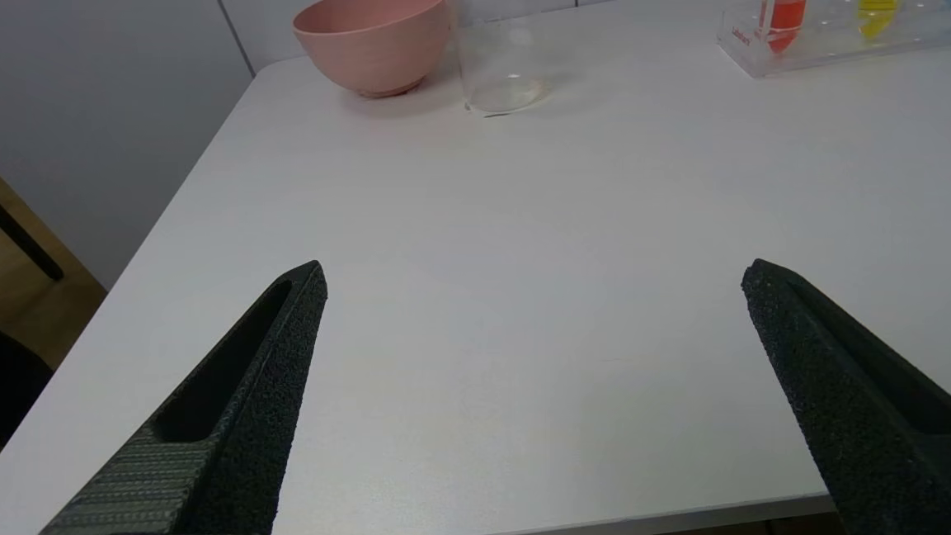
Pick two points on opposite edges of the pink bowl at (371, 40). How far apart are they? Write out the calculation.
True size ≈ 12.4 cm
Edge pixels: (304, 48), (444, 48)
Size in the image = 444 - 304 = 140 px
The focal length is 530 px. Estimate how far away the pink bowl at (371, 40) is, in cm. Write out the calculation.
Distance = focal length · true size / size in the image = 530 · 12.4 / 140 = 46.9 cm
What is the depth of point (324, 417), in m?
0.26
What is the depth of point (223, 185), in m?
0.44
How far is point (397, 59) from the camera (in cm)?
46.9
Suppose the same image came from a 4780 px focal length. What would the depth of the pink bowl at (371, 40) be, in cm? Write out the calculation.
Distance = focal length · true size / size in the image = 4780 · 12.4 / 140 = 423.4 cm
